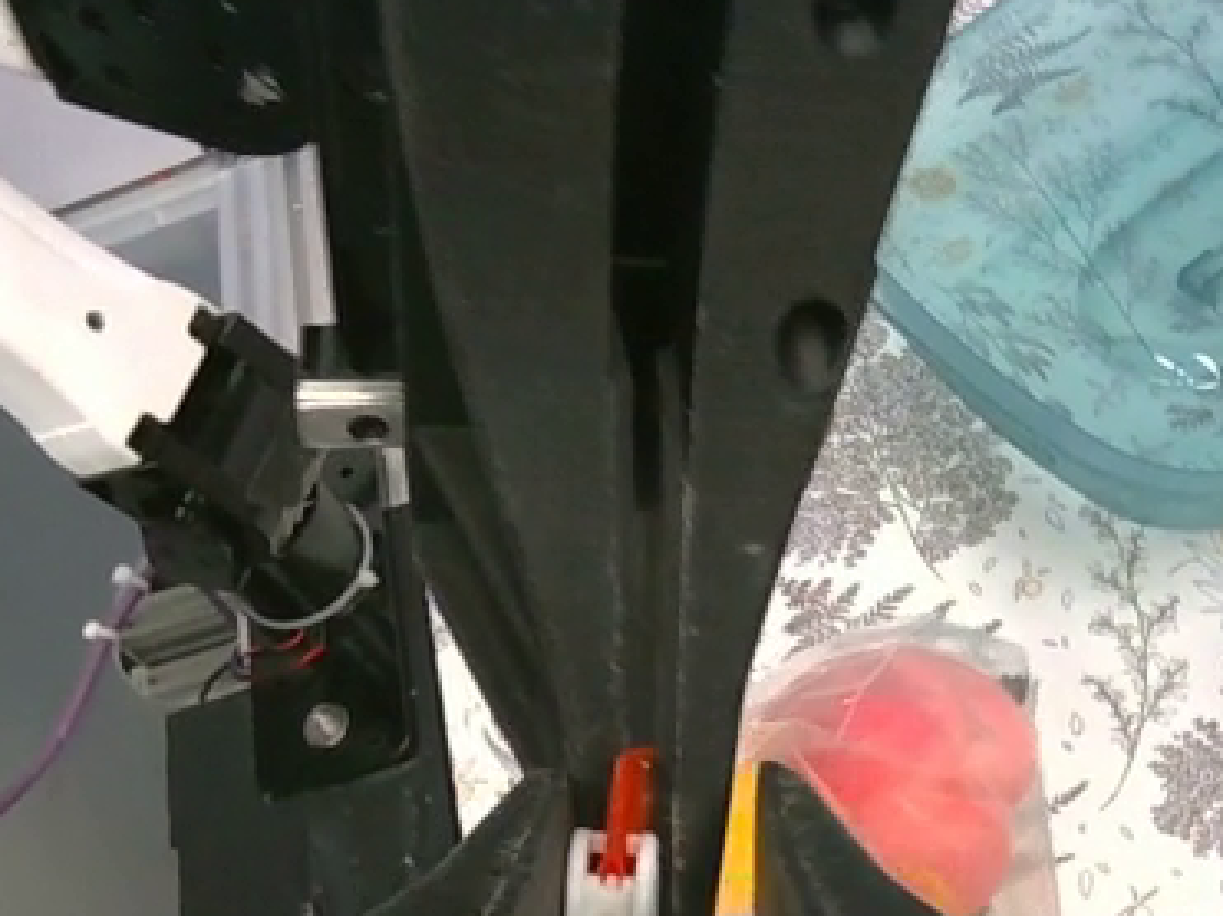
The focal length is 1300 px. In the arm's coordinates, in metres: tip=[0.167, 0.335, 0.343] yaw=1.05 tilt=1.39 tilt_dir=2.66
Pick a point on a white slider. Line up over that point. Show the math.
White slider: at (608, 901)
Going straight down, the gripper lands at: (661, 797)
Error right in the picture ≈ -0.005 m
Error up in the picture ≈ -0.013 m
Picture right, in the arm's axes = (cos(yaw), sin(yaw)) = (cos(1.05), sin(1.05)) = (0.498, 0.867)
Picture up, in the arm's axes = (-sin(yaw), cos(yaw)) = (-0.867, 0.498)
Move = error right · picture right + error up · picture up = -0.005 · (0.498, 0.867) + (-0.013) · (-0.867, 0.498) = (0.009, -0.011) m
New position = tip + move = (0.167, 0.335) + (0.009, -0.011) = (0.176, 0.324) m
Distance to move = √(0.009² + (-0.011)²) = 0.014 m
Lined up already (within 0.02 m)? 0.014 < 0.02, so yes
